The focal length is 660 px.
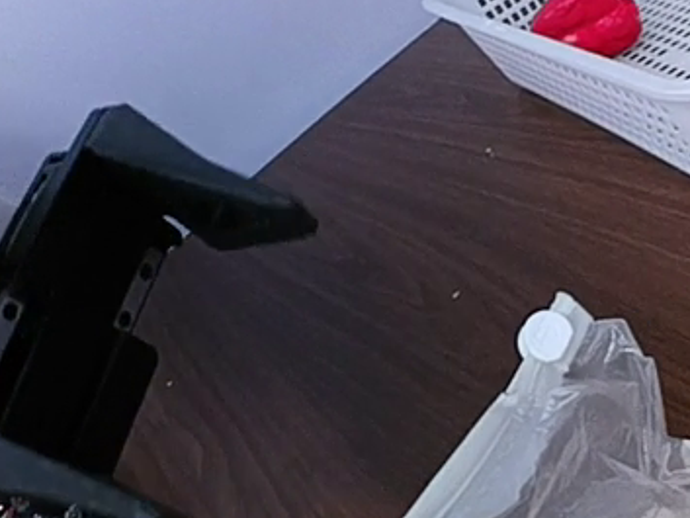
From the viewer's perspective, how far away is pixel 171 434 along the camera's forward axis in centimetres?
47.3

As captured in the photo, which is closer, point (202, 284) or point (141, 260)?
point (141, 260)

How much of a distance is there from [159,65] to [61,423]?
566 millimetres

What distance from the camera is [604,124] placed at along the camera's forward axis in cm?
43.6

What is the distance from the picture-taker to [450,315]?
411 mm

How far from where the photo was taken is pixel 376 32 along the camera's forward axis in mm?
816

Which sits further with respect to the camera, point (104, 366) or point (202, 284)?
point (202, 284)

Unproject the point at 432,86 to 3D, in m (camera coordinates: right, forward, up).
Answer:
(0.088, 0.650, 0.173)

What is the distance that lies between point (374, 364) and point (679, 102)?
0.786ft

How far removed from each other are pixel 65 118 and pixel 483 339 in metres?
0.509

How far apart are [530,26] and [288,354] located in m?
0.331

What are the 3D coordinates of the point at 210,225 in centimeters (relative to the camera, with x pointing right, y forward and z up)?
(-4.0, 19.2, 1.0)

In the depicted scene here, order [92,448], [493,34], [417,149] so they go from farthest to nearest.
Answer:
[417,149], [493,34], [92,448]

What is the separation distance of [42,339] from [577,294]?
286 millimetres

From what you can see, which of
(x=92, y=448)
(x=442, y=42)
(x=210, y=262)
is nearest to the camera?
(x=92, y=448)

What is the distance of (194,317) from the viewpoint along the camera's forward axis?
57.4 cm

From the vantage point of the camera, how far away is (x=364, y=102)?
70.8 centimetres

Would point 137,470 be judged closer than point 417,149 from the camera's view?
Yes

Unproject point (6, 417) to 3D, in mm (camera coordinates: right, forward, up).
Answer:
(-109, 191, -51)

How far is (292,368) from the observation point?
457 mm

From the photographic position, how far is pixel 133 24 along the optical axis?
0.664 m

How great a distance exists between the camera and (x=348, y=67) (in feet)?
2.656

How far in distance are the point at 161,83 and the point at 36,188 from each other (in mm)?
532
